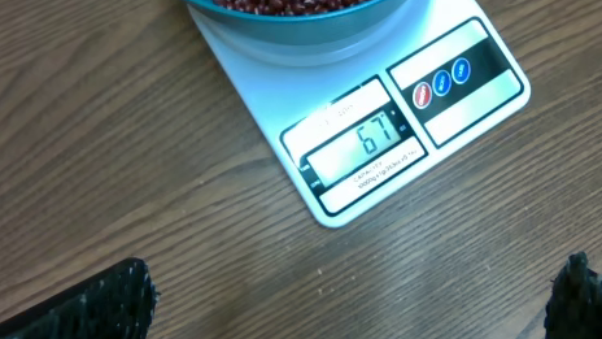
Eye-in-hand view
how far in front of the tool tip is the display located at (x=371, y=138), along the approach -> 14.5 centimeters.
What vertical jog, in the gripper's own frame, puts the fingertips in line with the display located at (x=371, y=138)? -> 3.6 centimeters down.
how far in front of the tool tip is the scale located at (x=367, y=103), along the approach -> 15.6 centimeters.
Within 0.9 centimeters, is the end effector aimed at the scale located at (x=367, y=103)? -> No.
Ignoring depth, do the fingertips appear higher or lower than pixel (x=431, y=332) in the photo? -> Higher.
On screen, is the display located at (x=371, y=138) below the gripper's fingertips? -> No.
